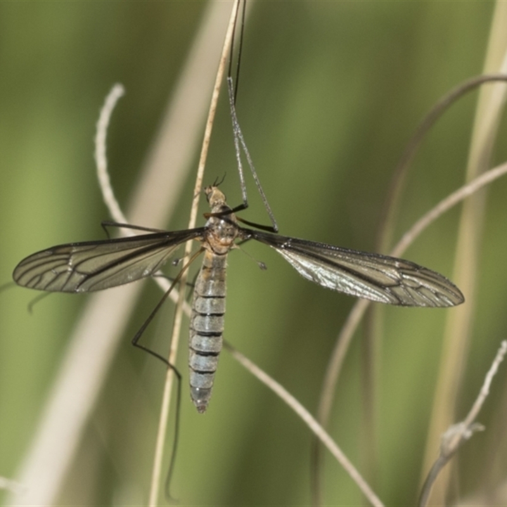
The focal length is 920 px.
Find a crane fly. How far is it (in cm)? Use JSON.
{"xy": [212, 277], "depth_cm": 7.8}
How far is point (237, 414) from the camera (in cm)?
9.0
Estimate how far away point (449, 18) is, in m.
0.093
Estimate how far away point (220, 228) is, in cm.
7.8
